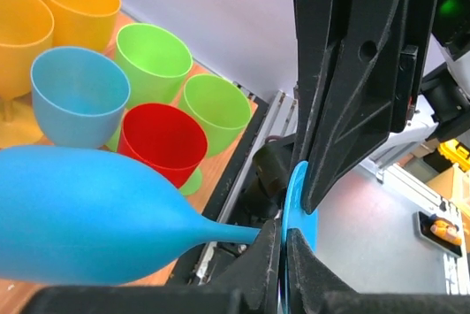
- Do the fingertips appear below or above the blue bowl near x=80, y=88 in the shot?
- In the shot, the fingertips are below the blue bowl near x=80, y=88.
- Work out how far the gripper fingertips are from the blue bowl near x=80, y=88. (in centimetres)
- Around 33.2 centimeters to the blue bowl.
